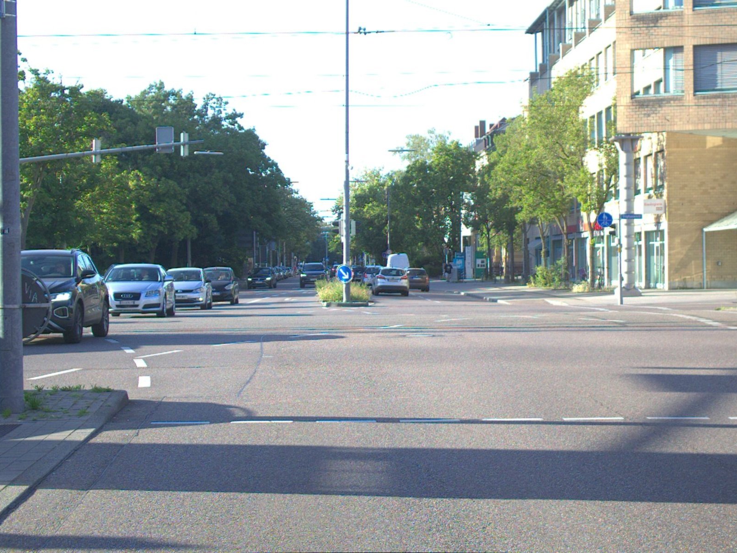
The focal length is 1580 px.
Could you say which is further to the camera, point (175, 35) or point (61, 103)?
point (61, 103)

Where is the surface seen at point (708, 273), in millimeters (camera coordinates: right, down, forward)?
(16425, -112, 76215)

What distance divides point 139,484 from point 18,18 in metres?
5.36

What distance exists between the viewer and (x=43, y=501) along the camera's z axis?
9.45m

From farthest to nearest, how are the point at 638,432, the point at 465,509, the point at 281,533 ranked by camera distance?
the point at 638,432 → the point at 465,509 → the point at 281,533

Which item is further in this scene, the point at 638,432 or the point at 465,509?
the point at 638,432

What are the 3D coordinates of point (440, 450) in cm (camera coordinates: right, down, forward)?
(53, 127, 1162)

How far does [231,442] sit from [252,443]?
182mm

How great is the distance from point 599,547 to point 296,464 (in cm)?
341

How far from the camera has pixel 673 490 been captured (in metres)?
9.88

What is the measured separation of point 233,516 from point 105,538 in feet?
2.86

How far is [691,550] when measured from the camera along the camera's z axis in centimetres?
801

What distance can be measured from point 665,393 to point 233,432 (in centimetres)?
494

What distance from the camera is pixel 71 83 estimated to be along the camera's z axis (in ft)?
255

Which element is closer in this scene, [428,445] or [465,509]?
[465,509]

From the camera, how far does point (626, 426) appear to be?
1303 centimetres

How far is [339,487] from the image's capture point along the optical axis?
32.4ft

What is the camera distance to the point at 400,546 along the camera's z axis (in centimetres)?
803

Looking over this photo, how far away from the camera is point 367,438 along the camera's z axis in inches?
486

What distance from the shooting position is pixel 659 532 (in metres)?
8.42

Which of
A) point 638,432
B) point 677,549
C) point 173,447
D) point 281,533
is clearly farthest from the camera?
point 638,432

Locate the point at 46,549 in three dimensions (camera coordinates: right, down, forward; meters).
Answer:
(-1.65, 1.39, 8.10)

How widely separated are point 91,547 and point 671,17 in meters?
60.9
